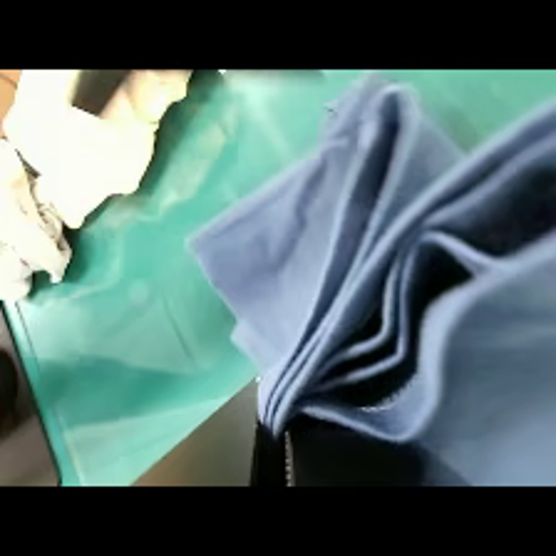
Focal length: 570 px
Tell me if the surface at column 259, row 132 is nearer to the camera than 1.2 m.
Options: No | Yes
Yes
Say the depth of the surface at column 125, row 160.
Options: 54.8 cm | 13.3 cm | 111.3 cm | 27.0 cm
54.8 cm
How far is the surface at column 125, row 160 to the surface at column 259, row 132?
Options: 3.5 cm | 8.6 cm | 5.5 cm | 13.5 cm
13.5 cm
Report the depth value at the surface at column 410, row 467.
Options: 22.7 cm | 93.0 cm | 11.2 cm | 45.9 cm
11.2 cm
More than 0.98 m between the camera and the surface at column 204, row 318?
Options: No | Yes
No
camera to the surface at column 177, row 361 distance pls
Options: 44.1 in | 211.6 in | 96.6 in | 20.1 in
20.1 in
